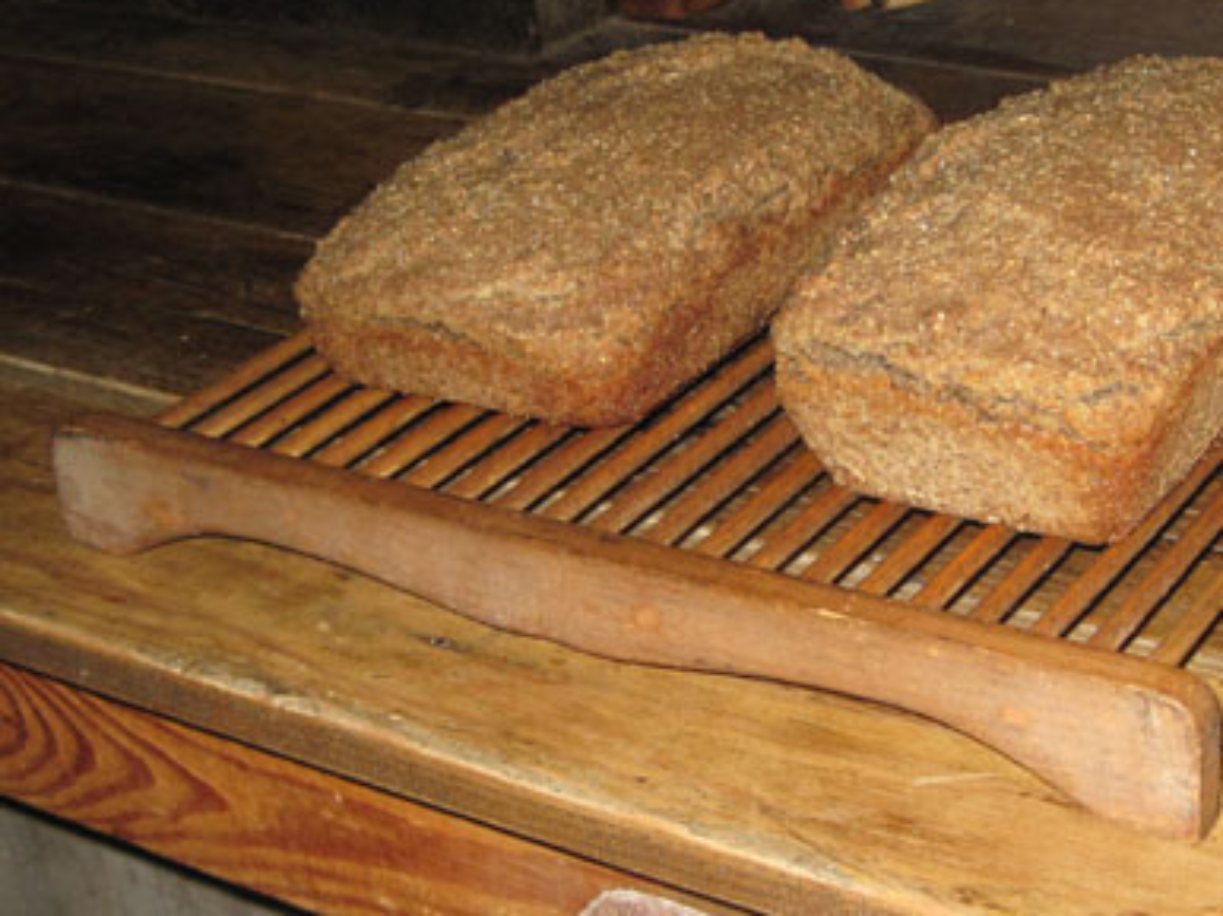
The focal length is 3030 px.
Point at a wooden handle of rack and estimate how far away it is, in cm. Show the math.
Location: (673, 610)
Opposite edges: (55, 448), (1215, 752)
Size in the image = √((1215 − 55)² + (752 − 448)²) = 1199 px
Actual size ≈ 32.9 cm
Distance from the camera = focal length × actual size ÷ size in the image = 3030 × 32.9 ÷ 1199 = 83.1 cm
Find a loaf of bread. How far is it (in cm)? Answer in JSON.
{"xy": [1091, 286], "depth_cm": 87.1}
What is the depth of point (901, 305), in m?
0.880
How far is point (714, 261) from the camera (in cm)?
95.5
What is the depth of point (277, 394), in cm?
96.5
